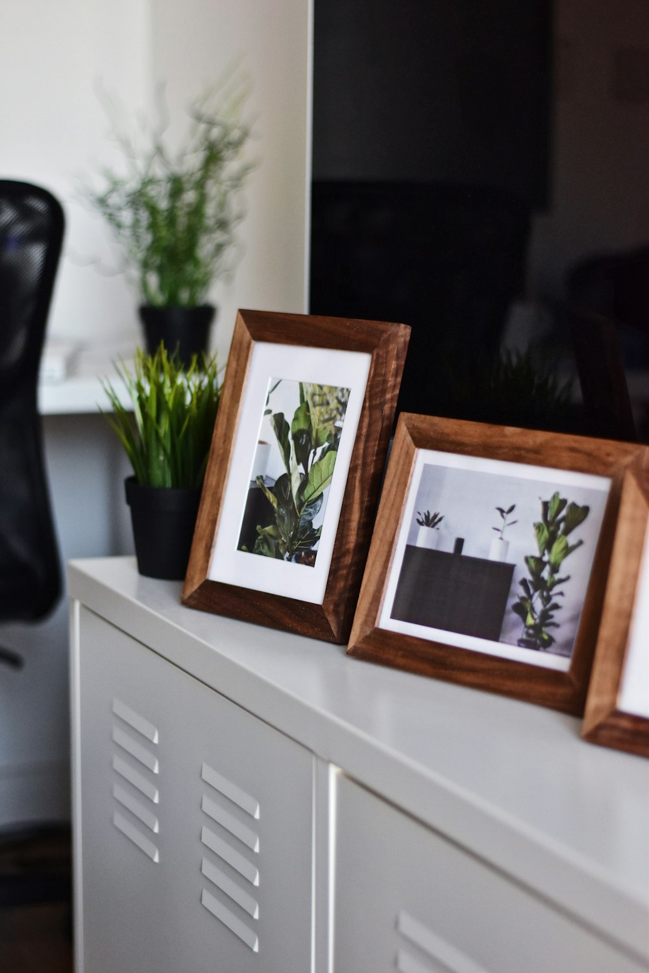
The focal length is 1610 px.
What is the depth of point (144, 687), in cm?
142.4
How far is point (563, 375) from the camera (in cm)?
127.2
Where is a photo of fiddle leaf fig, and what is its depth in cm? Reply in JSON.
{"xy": [295, 470], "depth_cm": 134.8}
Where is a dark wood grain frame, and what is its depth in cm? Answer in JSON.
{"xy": [357, 474], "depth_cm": 130.4}
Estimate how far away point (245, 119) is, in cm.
207.6
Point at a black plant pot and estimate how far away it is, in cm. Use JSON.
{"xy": [163, 527], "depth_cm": 148.8}
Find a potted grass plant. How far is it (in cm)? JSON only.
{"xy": [180, 214], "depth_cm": 202.0}
